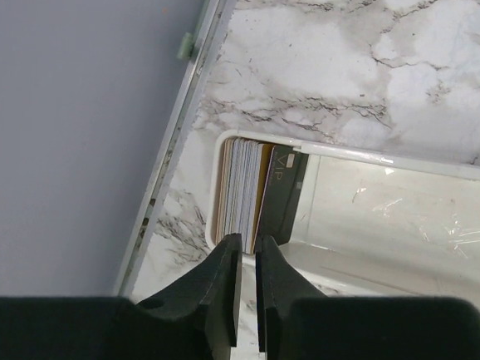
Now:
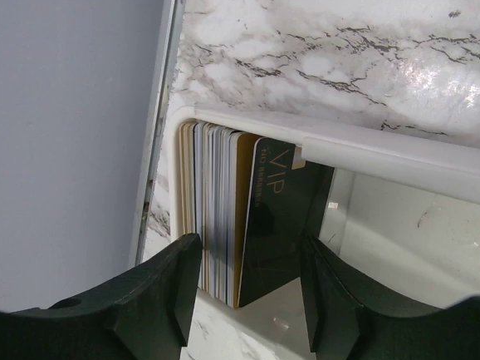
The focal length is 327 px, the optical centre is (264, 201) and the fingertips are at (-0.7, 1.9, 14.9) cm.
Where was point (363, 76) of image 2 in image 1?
[319, 122]
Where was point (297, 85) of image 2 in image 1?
[282, 126]
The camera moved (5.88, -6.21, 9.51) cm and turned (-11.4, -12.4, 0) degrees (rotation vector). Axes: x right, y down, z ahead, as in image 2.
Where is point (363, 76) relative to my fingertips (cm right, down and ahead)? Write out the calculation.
Same point in image 1: (319, 122)
Lens distortion: small
With the camera's turn undone = (319, 122) rotated by (11.4, 12.4, 0) degrees = (403, 40)
Shift in x = 403 − 363 = 40 px
Pixels from centre = 403 − 264 = 139 px
Depth = (focal length × move right − pixels from centre × move ahead) ÷ shift = (327 × 5.88 − 139 × 9.51) ÷ 40 = (1922.76 − 1321.89) ÷ 40 = 600.87 ÷ 40 = 15.0 cm
Right of the camera = (x − centre x) × depth ÷ focal length = (363 − 264) × 15.0 ÷ 327 = 4.5 cm
Down from the camera = (y − centre y) × depth ÷ focal length = (76 − 201) × 15.0 ÷ 327 = -5.7 cm
From the fingertips = (right, down, depth) − fingertips = (4.5, -5.7, 15.0) − (-0.7, 1.9, 14.9) = (5.2, -7.6, 0.1) cm
Would closing now pinch that exact spot? no
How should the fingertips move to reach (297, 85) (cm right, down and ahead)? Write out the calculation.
Same point in image 1: (282, 126)
Lens distortion: small
With the camera's turn undone = (282, 126) rotated by (11.4, 12.4, 0) degrees = (359, 49)
Shift in x = 359 − 297 = 62 px
Pixels from centre = 359 − 264 = 95 px
Depth = (focal length × move right − pixels from centre × move ahead) ÷ shift = (327 × 5.88 − 95 × 9.51) ÷ 62 = (1922.76 − 903.45) ÷ 62 = 1019.31 ÷ 62 = 16.4 cm
Right of the camera = (x − centre x) × depth ÷ focal length = (297 − 264) × 16.4 ÷ 327 = 1.7 cm
Down from the camera = (y − centre y) × depth ÷ focal length = (85 − 201) × 16.4 ÷ 327 = -5.8 cm
From the fingertips = (right, down, depth) − fingertips = (1.7, -5.8, 16.4) − (-0.7, 1.9, 14.9) = (2.4, -7.7, 1.5) cm
Would closing now pinch that exact spot? no
